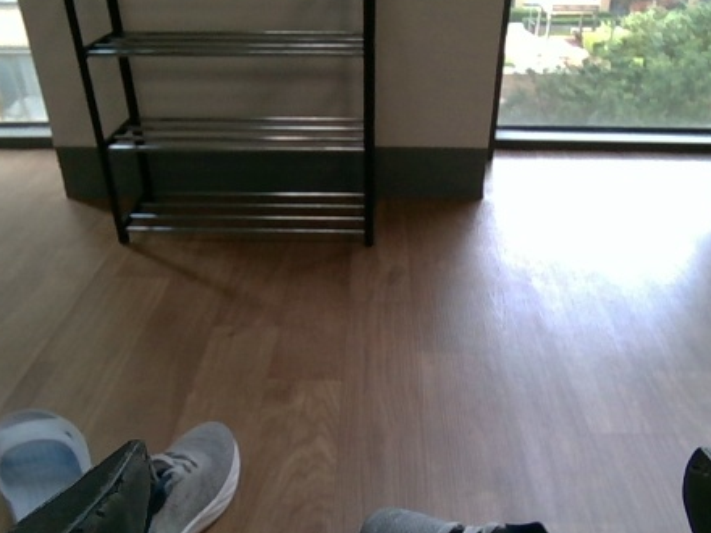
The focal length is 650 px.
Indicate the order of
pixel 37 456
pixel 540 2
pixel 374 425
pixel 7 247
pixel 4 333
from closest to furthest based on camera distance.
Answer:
pixel 37 456
pixel 374 425
pixel 4 333
pixel 7 247
pixel 540 2

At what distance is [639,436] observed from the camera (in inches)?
30.55

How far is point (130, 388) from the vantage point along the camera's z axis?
2.814 ft

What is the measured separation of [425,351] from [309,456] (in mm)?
260

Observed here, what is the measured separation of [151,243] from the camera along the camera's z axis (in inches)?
48.74

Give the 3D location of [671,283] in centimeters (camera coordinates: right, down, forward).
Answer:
(55.1, 3.0, 111.1)

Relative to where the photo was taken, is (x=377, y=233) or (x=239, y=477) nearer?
(x=239, y=477)

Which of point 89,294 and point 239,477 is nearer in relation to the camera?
point 239,477

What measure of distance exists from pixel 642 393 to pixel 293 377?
475 mm

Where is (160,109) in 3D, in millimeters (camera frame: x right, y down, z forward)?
(-378, -304, 1282)

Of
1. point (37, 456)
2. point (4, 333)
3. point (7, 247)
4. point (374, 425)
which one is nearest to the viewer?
point (37, 456)

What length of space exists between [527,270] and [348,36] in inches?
20.84

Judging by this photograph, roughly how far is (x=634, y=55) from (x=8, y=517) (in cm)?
164.7

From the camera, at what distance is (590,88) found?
167.9cm

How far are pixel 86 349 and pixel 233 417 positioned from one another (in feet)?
0.91

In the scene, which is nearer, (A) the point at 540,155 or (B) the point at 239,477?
(B) the point at 239,477

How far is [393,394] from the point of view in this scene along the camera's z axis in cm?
84.7

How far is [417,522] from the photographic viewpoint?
1.904 feet

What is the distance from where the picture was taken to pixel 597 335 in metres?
0.97

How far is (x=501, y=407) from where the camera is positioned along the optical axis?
2.703 feet

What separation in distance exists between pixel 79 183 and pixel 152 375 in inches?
26.59

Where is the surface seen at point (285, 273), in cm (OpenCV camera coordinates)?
(-12.2, 1.4, 113.2)

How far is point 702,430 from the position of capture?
789mm
